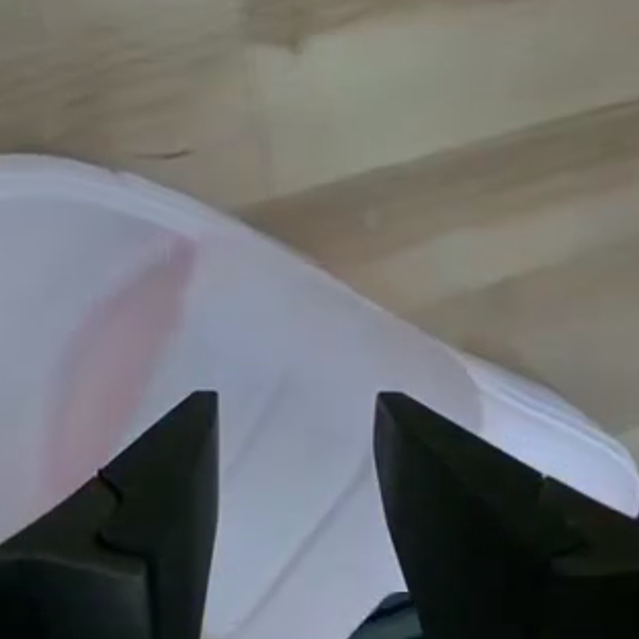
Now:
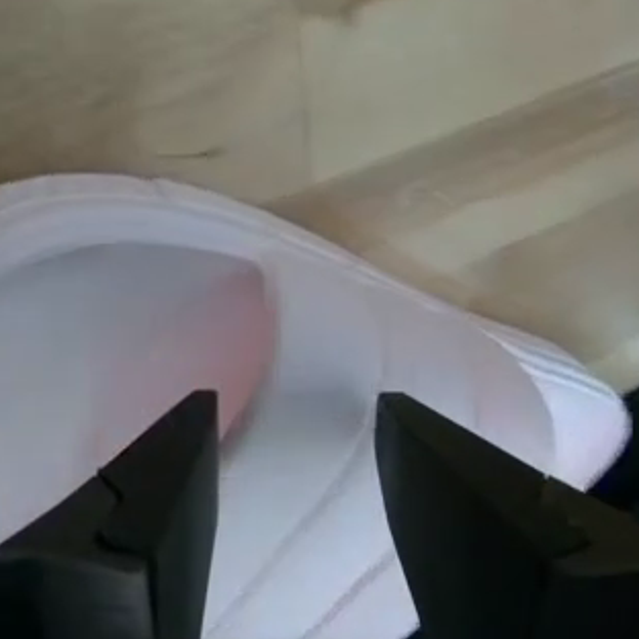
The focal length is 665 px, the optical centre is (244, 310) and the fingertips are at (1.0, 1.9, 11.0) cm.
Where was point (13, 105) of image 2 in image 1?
[1, 98]
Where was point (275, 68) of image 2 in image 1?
[229, 86]
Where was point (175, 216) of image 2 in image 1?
[129, 194]
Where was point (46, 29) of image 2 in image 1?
[31, 38]
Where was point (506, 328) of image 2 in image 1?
[493, 366]
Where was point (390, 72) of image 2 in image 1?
[343, 98]
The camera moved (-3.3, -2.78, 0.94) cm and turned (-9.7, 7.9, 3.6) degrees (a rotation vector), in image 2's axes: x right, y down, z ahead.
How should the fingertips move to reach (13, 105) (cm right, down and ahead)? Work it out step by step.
In image 1: (1, 98)
Lens distortion: small
Corrected for the turn = (1, 98) rotated by (9.7, -7.9, -3.6) degrees = (-151, -33)
Shift in x = -151 − 13 = -164 px
Pixels from centre = -151 − 244 = -395 px
Depth = (focal length × move right − pixels from centre × move ahead) / shift = (665 × (-3.3) − (-395) × 0.94) / (-164) = (-2194.5 − (-371.3)) / (-164) = -1823.2 / (-164) = 11.1 cm
Right of the camera = (x − centre x) × depth / focal length = (13 − 244) × 11.1 / 665 = -3.9 cm
Down from the camera = (y − centre y) × depth / focal length = (105 − 310) × 11.1 / 665 = -3.4 cm
From the fingertips = (right, down, depth) − fingertips = (-3.9, -3.4, 11.1) − (1.0, 1.9, 11.0) = (-4.9, -5.3, 0.1) cm
Between the fingers? no
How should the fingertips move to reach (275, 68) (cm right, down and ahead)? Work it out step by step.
In image 1: (229, 86)
Lens distortion: small
Corrected for the turn = (229, 86) rotated by (9.7, -7.9, -3.6) degrees = (112, -48)
Shift in x = 112 − 275 = -163 px
Pixels from centre = 112 − 244 = -132 px
Depth = (focal length × move right − pixels from centre × move ahead) / shift = (665 × (-3.3) − (-132) × 0.94) / (-163) = (-2194.5 − (-124.08)) / (-163) = -2070.42 / (-163) = 12.7 cm
Right of the camera = (x − centre x) × depth / focal length = (275 − 244) × 12.7 / 665 = 0.6 cm
Down from the camera = (y − centre y) × depth / focal length = (68 − 310) × 12.7 / 665 = -4.6 cm
From the fingertips = (right, down, depth) − fingertips = (0.6, -4.6, 12.7) − (1.0, 1.9, 11.0) = (-0.4, -6.5, 1.7) cm
Between the fingers? no
